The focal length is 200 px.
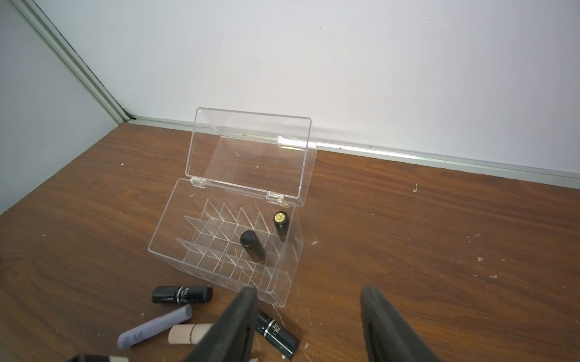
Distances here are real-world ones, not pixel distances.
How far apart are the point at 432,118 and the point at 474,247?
0.200m

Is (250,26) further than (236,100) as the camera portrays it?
No

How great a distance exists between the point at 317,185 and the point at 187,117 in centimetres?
41.2

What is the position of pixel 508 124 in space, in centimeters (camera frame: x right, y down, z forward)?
(32.5, -8.2, 31.3)

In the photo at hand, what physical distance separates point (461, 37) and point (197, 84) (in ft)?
1.588

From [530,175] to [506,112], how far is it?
137mm

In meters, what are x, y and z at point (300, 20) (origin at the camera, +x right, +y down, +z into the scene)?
(0.002, -0.226, 0.306)

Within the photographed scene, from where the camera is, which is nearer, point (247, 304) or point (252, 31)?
point (247, 304)

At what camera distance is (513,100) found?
29.0 centimetres

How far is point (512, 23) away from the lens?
0.777 ft

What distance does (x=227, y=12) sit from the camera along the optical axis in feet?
1.085

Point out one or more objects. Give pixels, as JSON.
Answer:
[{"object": "organizer", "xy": [163, 216]}]

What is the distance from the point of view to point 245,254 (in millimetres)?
318

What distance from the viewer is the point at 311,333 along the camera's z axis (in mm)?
249

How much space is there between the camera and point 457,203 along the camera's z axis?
34.3 cm

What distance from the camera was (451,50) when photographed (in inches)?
10.79

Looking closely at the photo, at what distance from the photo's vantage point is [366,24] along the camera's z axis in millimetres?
283

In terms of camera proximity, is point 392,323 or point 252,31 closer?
point 392,323
